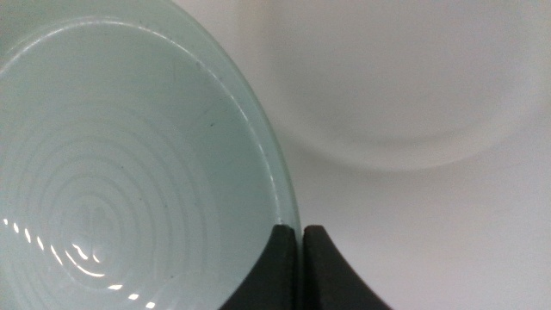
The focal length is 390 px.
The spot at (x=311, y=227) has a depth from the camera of 11.8 centimetres.
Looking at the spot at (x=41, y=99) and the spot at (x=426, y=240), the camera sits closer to the spot at (x=41, y=99).
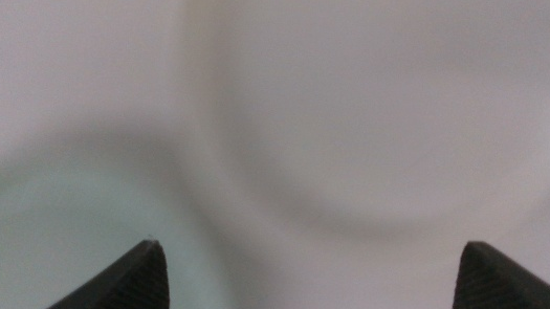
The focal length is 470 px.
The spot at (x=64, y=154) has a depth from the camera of 21.7 centimetres.
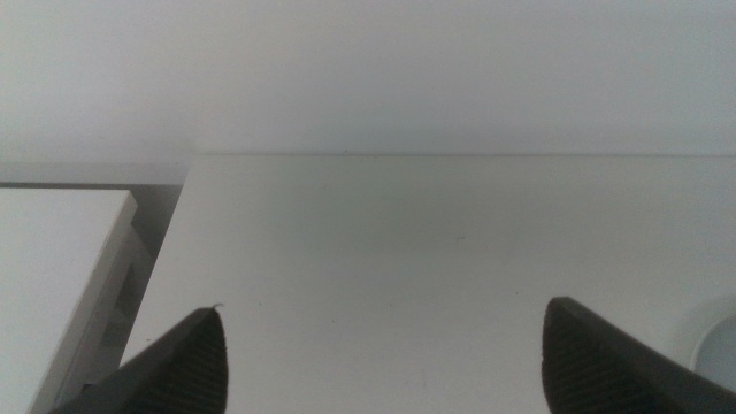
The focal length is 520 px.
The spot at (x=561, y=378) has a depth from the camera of 10.8 centimetres.
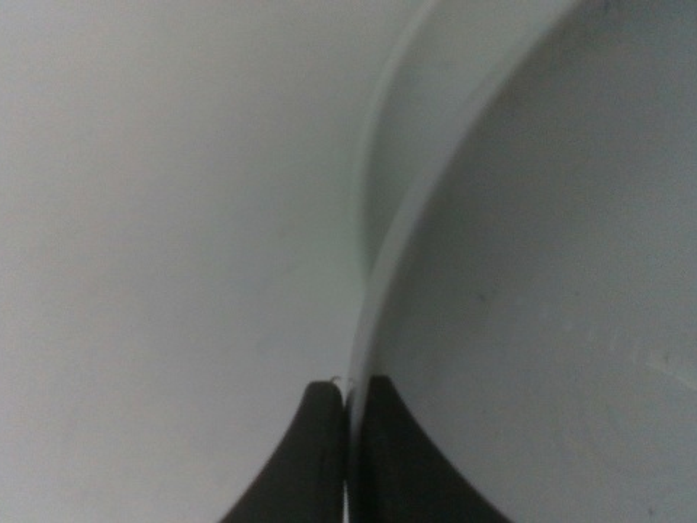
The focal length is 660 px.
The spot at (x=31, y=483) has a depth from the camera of 21.1 centimetres.
